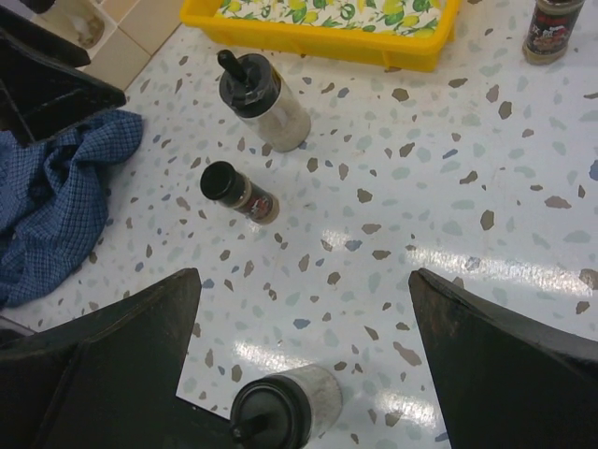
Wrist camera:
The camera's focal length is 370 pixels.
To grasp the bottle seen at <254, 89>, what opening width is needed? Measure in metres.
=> approx. 0.059 m
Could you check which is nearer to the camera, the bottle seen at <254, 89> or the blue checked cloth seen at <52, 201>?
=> the bottle
